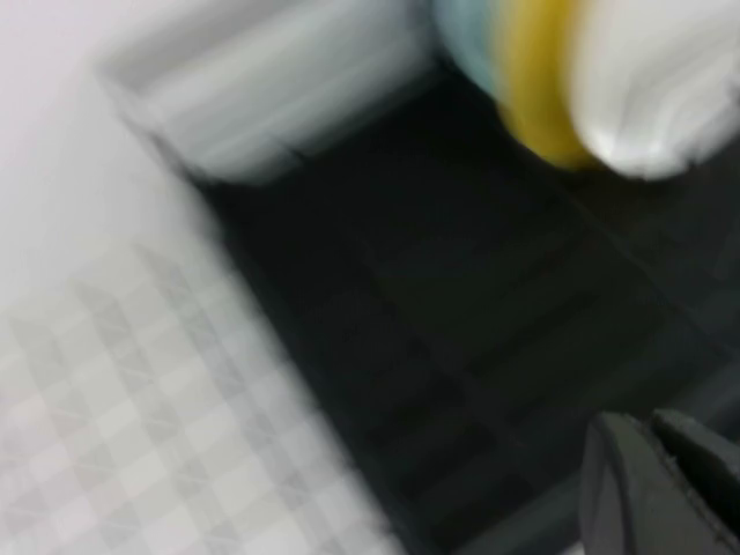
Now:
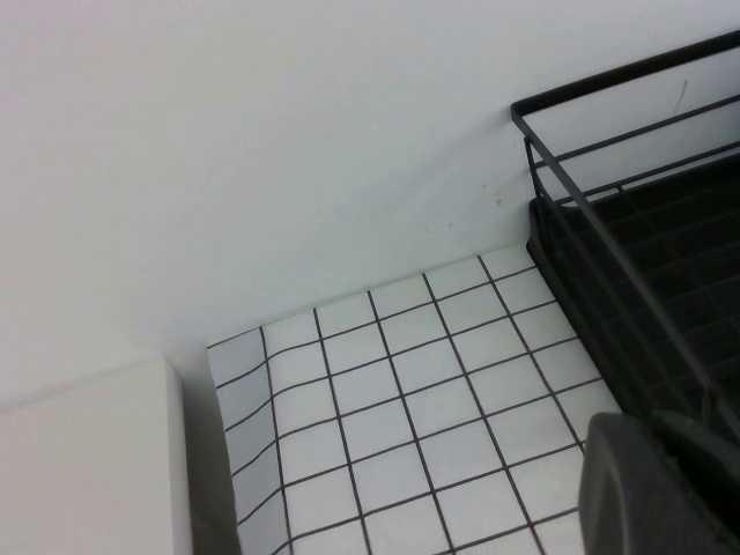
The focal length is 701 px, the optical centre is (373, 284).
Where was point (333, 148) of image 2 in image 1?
out of view
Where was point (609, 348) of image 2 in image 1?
[316, 365]
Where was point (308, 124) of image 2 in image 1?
out of view
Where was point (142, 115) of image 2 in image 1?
out of view
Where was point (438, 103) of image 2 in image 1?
[53, 104]
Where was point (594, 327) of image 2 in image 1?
[300, 339]
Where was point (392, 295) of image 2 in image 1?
[73, 319]
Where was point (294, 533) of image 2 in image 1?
out of view
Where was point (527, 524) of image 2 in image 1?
out of view
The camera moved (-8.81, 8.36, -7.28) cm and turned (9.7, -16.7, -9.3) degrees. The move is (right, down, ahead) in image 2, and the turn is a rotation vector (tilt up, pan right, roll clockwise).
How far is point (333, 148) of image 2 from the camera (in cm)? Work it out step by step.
In image 1: out of view, so can't triangulate
Depth by eye ≈ 50.9 cm
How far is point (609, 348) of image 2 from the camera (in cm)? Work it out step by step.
In image 1: (316, 365)
Lens distortion: small
With the camera's turn undone = (316, 365) rotated by (-9.7, 16.7, 9.3) degrees = (501, 498)
Disparity in y = 498 - 348 = 150 px
Pixels from centre = 498 - 284 = 214 px
Depth = (focal length × move down - pixels from centre × move ahead) / disparity = (701 × 8.36 - 214 × (-7.28)) / 150 = (5860.36 - (-1557.92)) / 150 = 7418.28 / 150 = 49.5 cm
